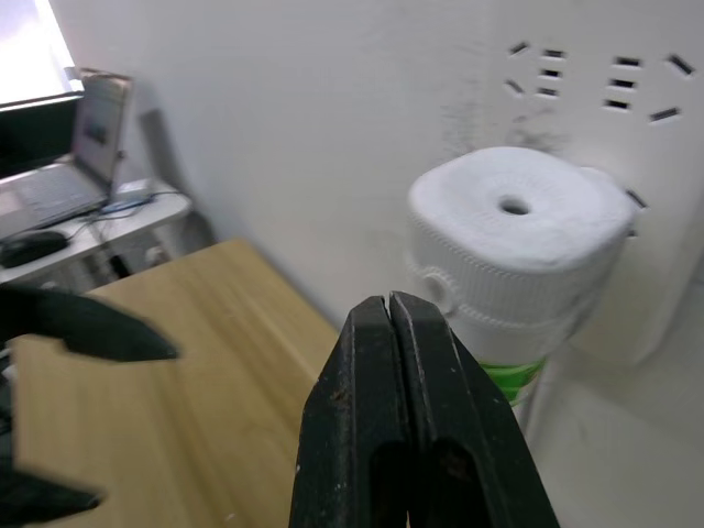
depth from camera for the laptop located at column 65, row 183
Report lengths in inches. about 35.6 inches
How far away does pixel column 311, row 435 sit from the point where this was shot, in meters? about 0.062 meters
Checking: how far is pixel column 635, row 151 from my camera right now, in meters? about 0.133 meters
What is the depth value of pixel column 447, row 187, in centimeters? about 13.1 centimeters
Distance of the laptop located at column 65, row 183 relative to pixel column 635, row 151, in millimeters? about 1056 millimeters
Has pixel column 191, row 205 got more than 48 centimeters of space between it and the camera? yep
